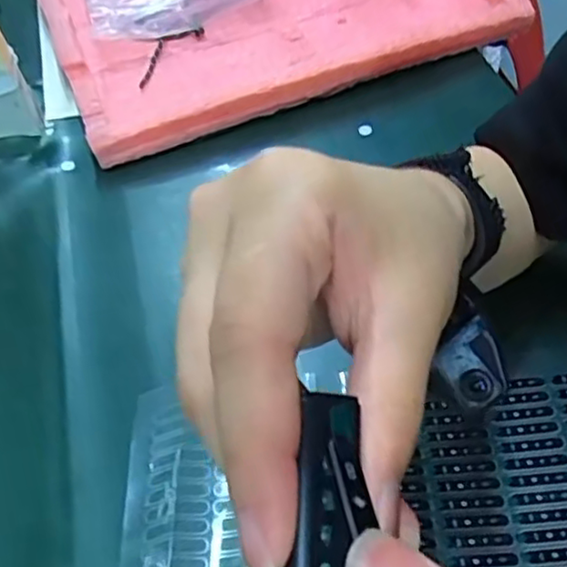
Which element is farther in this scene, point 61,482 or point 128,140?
point 128,140

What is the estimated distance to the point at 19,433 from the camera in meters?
0.376

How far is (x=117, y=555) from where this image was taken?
1.057 ft

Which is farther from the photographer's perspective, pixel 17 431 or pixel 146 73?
pixel 146 73

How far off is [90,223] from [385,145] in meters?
0.228

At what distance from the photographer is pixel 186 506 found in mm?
319

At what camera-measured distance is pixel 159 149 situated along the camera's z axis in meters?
0.510

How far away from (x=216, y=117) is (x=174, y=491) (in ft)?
0.963

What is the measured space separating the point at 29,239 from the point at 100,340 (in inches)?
3.97

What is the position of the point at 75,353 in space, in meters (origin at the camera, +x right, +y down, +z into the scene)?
(-0.125, 0.042, 0.413)

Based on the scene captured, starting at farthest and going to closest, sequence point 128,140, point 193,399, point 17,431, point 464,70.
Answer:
point 464,70, point 128,140, point 17,431, point 193,399

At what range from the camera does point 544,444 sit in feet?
1.067

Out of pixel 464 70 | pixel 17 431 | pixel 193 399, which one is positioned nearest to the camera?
pixel 193 399

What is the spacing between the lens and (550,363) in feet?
1.158

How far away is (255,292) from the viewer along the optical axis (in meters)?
0.121

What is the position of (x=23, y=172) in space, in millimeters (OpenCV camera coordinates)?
(-191, -82, 508)

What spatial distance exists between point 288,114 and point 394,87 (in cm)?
9.2

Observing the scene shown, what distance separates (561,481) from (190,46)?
460mm

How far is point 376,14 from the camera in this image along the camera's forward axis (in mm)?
574

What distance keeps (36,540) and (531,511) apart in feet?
0.792

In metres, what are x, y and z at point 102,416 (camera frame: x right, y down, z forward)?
(-0.101, 0.074, 0.380)

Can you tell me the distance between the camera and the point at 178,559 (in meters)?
0.302

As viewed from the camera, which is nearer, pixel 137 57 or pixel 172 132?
pixel 172 132
